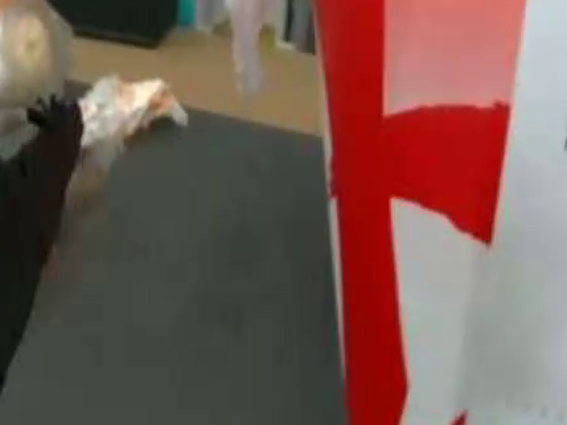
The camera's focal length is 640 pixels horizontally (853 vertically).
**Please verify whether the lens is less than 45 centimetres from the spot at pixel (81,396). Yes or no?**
yes

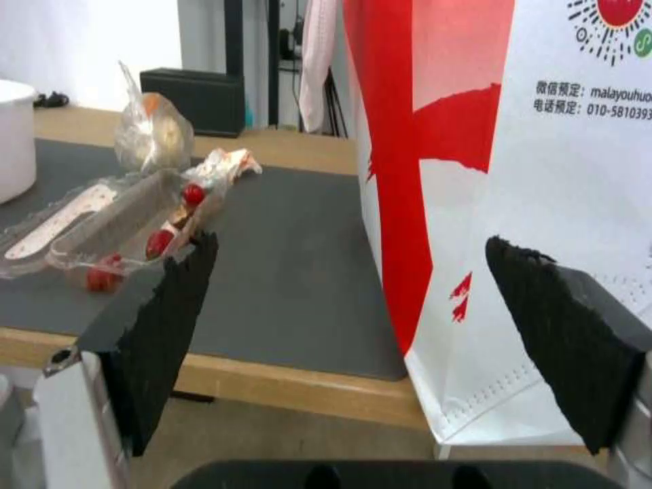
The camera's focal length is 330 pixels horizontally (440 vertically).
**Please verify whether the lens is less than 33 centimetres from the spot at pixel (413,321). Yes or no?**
yes

